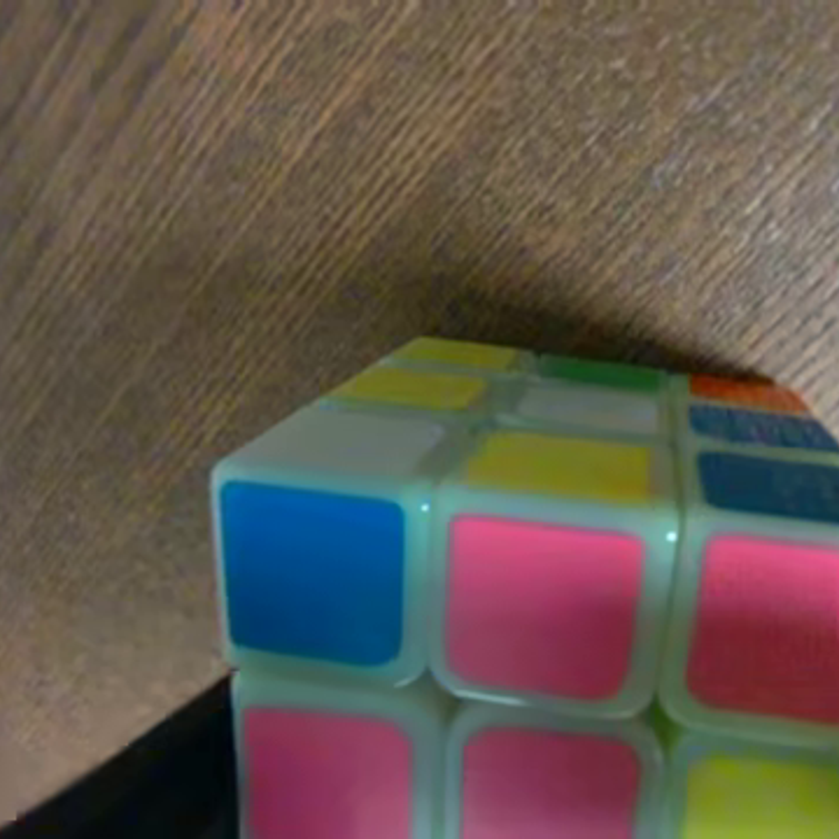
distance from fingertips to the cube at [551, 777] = 3 centimetres
